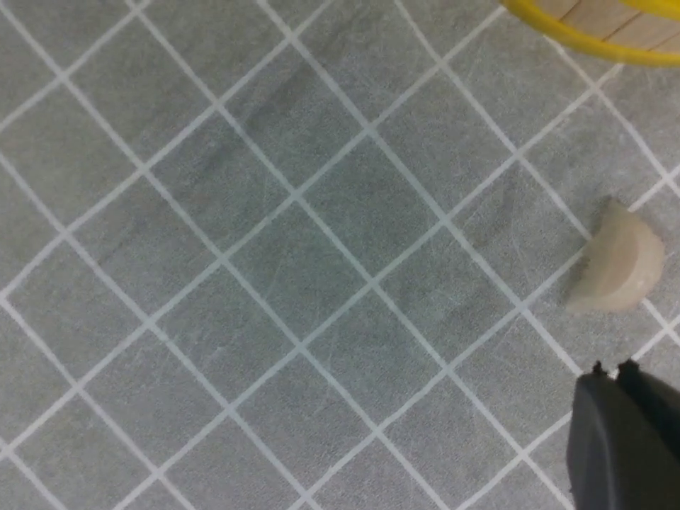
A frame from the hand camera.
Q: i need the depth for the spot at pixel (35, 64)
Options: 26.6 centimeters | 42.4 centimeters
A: 26.6 centimeters
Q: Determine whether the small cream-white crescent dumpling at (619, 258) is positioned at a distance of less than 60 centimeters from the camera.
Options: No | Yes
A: Yes
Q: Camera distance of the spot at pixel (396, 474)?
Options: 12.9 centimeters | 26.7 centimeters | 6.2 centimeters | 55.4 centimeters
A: 26.7 centimeters
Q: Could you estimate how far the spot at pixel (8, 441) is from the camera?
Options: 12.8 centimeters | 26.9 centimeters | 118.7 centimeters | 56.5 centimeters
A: 26.9 centimeters
